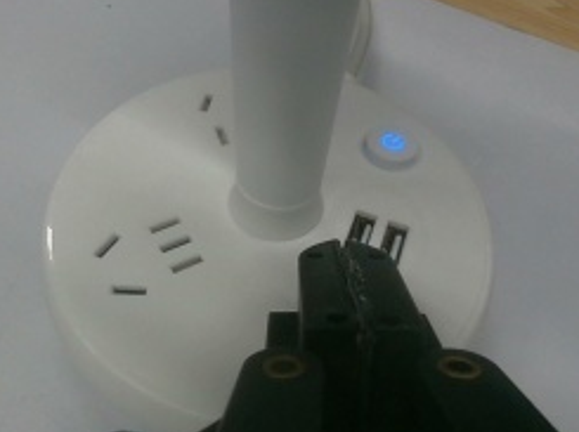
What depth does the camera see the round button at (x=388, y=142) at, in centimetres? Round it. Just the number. 15
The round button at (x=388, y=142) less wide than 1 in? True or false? True
